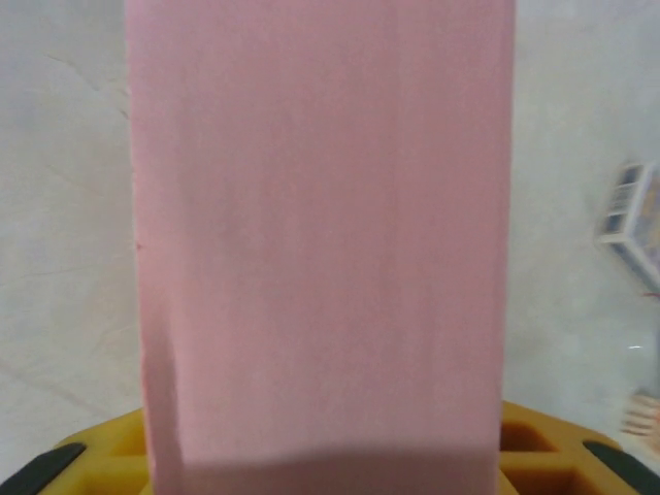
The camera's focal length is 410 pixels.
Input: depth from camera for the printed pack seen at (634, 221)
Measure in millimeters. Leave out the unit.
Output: 244
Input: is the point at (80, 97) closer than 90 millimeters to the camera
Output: No
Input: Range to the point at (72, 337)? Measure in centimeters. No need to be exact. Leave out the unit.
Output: 12
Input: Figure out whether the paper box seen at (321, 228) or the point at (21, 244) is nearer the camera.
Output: paper box seen at (321, 228)
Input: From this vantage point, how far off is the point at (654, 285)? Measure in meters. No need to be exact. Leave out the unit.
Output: 0.27
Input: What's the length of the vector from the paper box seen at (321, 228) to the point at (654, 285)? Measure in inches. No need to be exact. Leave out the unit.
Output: 12
